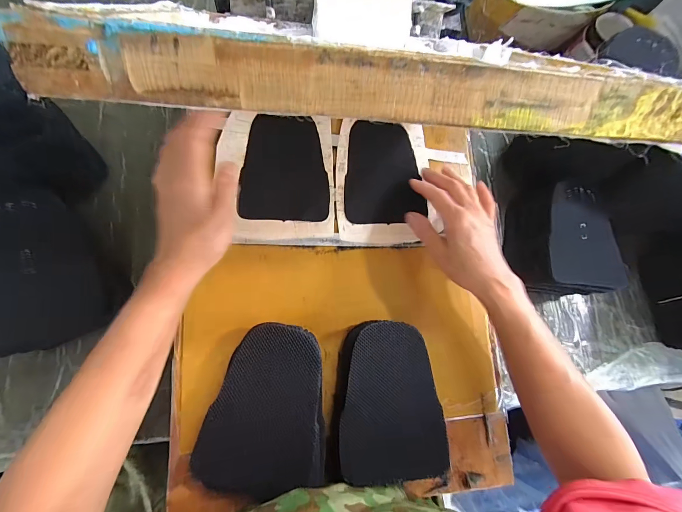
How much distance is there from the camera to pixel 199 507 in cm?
29.9

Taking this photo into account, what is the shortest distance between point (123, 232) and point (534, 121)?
17.05 inches

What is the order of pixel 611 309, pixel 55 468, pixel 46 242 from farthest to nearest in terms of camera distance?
1. pixel 611 309
2. pixel 46 242
3. pixel 55 468

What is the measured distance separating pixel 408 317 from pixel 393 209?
0.132 m

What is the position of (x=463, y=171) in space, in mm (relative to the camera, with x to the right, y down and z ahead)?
(162, -112, 411)

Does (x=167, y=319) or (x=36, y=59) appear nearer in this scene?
(x=36, y=59)

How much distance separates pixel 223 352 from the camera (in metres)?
0.329

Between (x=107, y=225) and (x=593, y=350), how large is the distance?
0.657 m

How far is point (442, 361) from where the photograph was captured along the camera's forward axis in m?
0.368

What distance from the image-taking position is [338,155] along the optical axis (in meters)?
0.384

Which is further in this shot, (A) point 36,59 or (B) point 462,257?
(B) point 462,257

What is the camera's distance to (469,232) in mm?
312

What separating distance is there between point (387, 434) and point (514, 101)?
298 millimetres

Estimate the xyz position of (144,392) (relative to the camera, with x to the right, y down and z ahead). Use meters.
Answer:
(-0.165, 0.115, 0.260)

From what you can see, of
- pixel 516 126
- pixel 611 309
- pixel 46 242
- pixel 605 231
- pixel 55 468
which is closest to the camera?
pixel 516 126

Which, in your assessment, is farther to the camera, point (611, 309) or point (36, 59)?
point (611, 309)

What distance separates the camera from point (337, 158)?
0.382 metres

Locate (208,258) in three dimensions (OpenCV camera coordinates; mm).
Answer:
(-113, 3, 264)

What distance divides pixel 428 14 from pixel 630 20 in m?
0.354

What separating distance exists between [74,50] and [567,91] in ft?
0.751

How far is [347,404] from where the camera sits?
0.984 feet

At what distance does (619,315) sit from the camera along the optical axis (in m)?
0.457

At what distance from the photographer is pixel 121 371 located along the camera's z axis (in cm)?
23.5
